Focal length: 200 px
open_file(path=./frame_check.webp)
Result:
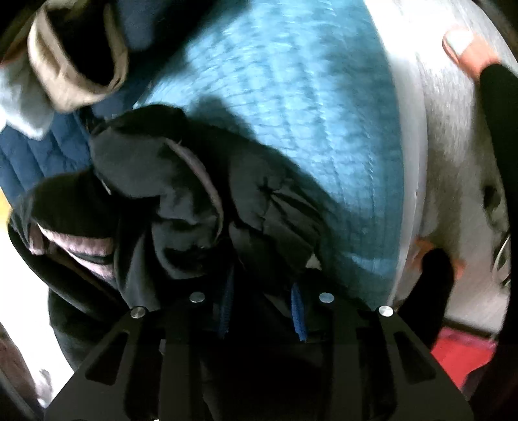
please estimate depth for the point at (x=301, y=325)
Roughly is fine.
The camera is 0.07 meters from the point at (x=301, y=325).
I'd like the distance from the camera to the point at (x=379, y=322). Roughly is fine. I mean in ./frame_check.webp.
The point at (x=379, y=322) sits about 0.06 meters away.
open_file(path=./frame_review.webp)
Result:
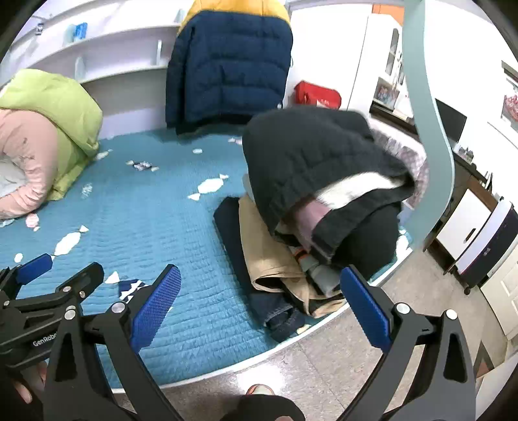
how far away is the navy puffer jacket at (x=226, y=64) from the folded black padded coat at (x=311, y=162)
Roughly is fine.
Just about 0.78 meters.
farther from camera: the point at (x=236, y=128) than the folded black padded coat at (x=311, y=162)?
yes
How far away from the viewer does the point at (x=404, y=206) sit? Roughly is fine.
Around 0.59 meters.
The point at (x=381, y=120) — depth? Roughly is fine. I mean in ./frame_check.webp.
Estimated at 0.06 meters.
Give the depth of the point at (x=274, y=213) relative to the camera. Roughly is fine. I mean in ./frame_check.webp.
It's about 0.10 meters away.
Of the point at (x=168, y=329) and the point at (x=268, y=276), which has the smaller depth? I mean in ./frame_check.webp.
Closer: the point at (x=168, y=329)
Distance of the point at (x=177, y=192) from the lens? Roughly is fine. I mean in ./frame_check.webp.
0.10 meters, roughly.
